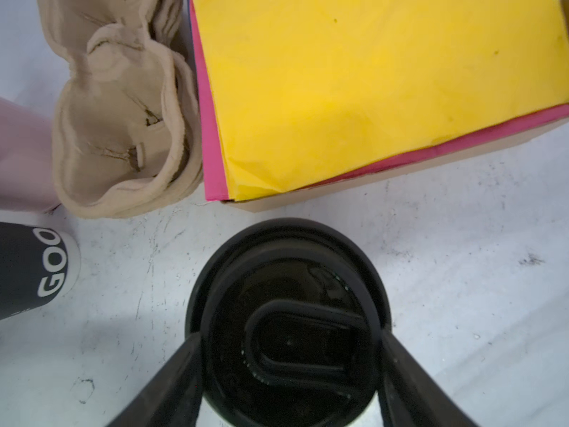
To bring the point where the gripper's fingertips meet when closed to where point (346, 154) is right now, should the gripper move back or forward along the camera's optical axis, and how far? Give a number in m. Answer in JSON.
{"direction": "forward", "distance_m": 0.037}

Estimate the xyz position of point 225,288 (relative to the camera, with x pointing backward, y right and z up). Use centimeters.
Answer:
(-9.2, -2.2, -2.6)

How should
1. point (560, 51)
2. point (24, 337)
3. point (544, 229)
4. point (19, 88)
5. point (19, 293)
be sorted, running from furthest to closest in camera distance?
point (19, 88) > point (24, 337) > point (19, 293) > point (544, 229) > point (560, 51)

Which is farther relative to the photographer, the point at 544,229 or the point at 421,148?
the point at 544,229

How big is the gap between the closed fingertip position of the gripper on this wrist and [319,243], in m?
0.039

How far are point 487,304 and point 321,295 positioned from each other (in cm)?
14.2

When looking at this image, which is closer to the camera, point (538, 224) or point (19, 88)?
point (538, 224)

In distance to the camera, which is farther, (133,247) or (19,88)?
(19,88)

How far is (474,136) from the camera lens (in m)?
0.129

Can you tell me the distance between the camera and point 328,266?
0.091 m

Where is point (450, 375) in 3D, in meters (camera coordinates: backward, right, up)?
(-0.161, 0.111, -0.101)

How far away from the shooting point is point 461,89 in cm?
13.0

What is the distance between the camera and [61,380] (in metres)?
0.220

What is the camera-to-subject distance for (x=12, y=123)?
191mm

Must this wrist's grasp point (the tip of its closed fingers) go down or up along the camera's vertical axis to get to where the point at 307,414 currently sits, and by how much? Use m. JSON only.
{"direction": "down", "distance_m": 0.021}

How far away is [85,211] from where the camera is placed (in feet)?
0.507

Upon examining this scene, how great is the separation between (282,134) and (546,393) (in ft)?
0.731

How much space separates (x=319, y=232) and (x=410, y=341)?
12.4 cm

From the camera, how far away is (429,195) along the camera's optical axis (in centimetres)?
17.2

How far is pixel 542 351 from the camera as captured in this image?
0.498 ft

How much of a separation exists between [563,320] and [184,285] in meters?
0.268

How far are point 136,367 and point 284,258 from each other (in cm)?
20.0

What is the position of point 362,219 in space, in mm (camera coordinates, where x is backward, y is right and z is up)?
(-180, 59, -4)

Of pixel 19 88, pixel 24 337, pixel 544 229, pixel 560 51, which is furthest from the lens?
pixel 19 88

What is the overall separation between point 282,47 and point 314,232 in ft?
0.381

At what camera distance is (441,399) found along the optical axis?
62 mm

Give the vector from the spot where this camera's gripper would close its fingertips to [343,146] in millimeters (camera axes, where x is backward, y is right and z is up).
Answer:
(-38, 31, 84)
